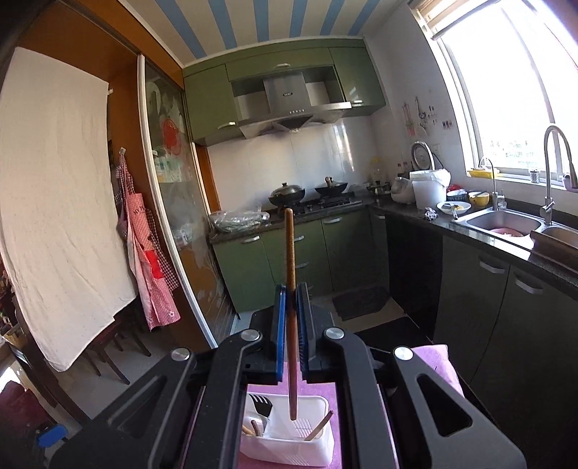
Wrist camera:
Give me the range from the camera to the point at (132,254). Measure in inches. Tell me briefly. In camera coordinates, the point at (132,254) has a depth of 40.2 in.
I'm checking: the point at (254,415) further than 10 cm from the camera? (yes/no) Yes.
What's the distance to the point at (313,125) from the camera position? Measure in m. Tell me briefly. The camera is separated from the point at (313,125) by 2.005 m.
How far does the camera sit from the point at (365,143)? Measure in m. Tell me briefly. The distance between the lens and the point at (365,143) is 2.098 m.
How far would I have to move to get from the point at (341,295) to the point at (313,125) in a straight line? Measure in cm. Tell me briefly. Between the point at (341,295) and the point at (313,125), the distance is 165.7 cm.
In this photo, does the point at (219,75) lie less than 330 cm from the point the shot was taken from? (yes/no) Yes.
